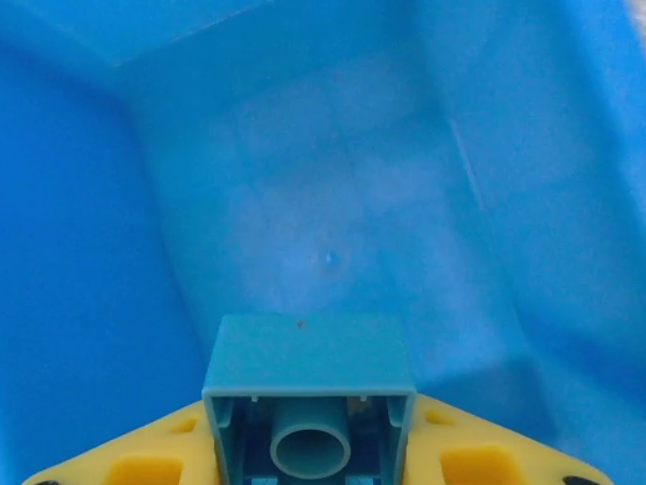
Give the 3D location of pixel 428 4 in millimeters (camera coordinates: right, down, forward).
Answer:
(37, -84, 173)

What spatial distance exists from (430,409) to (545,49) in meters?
0.079

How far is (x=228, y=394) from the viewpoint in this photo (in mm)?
68

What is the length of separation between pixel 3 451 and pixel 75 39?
0.142m

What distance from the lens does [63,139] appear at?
0.160m

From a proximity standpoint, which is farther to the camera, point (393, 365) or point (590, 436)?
point (590, 436)

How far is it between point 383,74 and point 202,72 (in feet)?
0.249

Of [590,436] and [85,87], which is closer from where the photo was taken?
[590,436]

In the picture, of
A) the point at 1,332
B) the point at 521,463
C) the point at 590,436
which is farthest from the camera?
the point at 590,436

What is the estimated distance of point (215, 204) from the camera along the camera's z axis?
0.205 m

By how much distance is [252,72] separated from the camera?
0.661 ft

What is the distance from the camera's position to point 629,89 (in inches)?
3.50

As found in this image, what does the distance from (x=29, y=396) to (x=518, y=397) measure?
0.165m

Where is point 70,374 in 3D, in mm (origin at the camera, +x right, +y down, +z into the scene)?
(-69, 36, 130)

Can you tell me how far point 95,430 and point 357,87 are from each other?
15.2 centimetres

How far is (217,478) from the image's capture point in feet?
0.216

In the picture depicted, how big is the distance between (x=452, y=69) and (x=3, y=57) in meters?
0.144

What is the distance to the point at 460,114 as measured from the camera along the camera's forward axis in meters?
0.179

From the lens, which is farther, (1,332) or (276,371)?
(1,332)

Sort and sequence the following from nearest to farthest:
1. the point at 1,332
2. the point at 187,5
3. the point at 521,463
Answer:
1. the point at 521,463
2. the point at 1,332
3. the point at 187,5

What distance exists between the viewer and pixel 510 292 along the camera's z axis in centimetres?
18.8

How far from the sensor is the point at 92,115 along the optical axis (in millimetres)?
183

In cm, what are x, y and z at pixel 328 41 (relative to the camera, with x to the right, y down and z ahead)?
(0.2, -8.1, 19.8)
